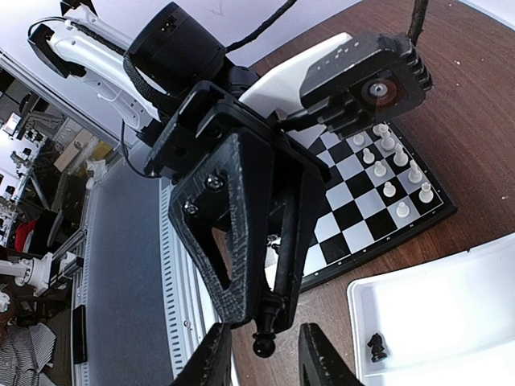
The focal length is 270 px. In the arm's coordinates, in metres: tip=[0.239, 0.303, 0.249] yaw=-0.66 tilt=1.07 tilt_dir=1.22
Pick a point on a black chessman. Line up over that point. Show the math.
Black chessman: pixel (380, 355)
Going straight down, the gripper lands at: (265, 337)
Error right in the image: about 0.014 m
Error up in the image: about -0.023 m
Image right, in the arm's axes = (cos(yaw), sin(yaw)) = (cos(-0.66), sin(-0.66)) = (0.790, -0.613)
Image up, in the arm's axes = (-sin(yaw), cos(yaw)) = (0.613, 0.790)
Move = error right * image right + error up * image up = 0.014 * (0.790, -0.613) + (-0.023) * (0.613, 0.790) = (-0.003, -0.027) m
Goal = tip + move = (0.239, 0.303) + (-0.003, -0.027) = (0.236, 0.276) m
Length of the move = sqrt((-0.003)^2 + (-0.027)^2) = 0.027 m
Lined up to begin with (within 0.02 m)? 0.027 >= 0.02, so no
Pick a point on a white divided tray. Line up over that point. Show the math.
White divided tray: pixel (442, 314)
Going straight down, the gripper lands at: (265, 337)
Error right in the image: about 0.088 m
Error up in the image: about 0.009 m
Image right, in the arm's axes = (cos(yaw), sin(yaw)) = (cos(-0.66), sin(-0.66)) = (0.790, -0.613)
Image up, in the arm's axes = (-sin(yaw), cos(yaw)) = (0.613, 0.790)
Move = error right * image right + error up * image up = 0.088 * (0.790, -0.613) + 0.009 * (0.613, 0.790) = (0.075, -0.047) m
Goal = tip + move = (0.239, 0.303) + (0.075, -0.047) = (0.314, 0.256) m
Length of the move = sqrt(0.075^2 + (-0.047)^2) = 0.089 m
Lined up to begin with (within 0.02 m)? 0.089 >= 0.02, so no
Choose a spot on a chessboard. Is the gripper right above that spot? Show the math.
Chessboard: pixel (360, 225)
Going straight down, the gripper lands at: (265, 337)
Error right in the image: about 0.012 m
Error up in the image: about 0.133 m
Image right, in the arm's axes = (cos(yaw), sin(yaw)) = (cos(-0.66), sin(-0.66)) = (0.790, -0.613)
Image up, in the arm's axes = (-sin(yaw), cos(yaw)) = (0.613, 0.790)
Move = error right * image right + error up * image up = 0.012 * (0.790, -0.613) + 0.133 * (0.613, 0.790) = (0.091, 0.098) m
Goal = tip + move = (0.239, 0.303) + (0.091, 0.098) = (0.330, 0.401) m
Length of the move = sqrt(0.091^2 + 0.098^2) = 0.134 m
Lined up (within 0.02 m)? 0.134 >= 0.02, so no
